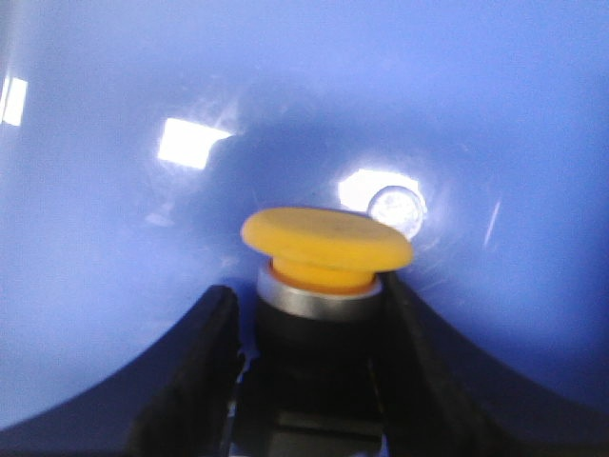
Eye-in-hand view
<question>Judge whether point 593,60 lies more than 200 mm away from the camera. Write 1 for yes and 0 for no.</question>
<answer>0</answer>
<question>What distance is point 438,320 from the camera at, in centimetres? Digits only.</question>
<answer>9.9</answer>
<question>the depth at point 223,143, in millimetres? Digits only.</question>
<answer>123</answer>
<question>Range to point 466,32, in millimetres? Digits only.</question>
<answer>122</answer>
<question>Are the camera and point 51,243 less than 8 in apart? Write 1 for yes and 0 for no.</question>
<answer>1</answer>
